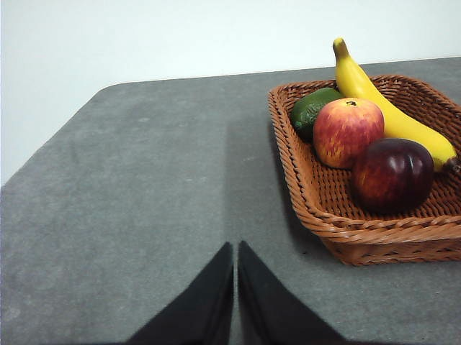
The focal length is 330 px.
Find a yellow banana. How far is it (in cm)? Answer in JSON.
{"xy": [354, 83], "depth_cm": 39.2}
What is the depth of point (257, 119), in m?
0.50
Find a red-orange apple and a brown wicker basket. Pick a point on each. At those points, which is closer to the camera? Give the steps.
Red-orange apple: pixel (349, 123), depth ≈ 31.3 cm
Brown wicker basket: pixel (425, 233), depth ≈ 20.1 cm
Compare the depths: 20.1 < 31.3
Answer: brown wicker basket
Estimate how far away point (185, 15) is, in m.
0.64
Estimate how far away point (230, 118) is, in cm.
51.0
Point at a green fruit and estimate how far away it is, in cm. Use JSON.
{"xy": [306, 109], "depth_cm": 38.1}
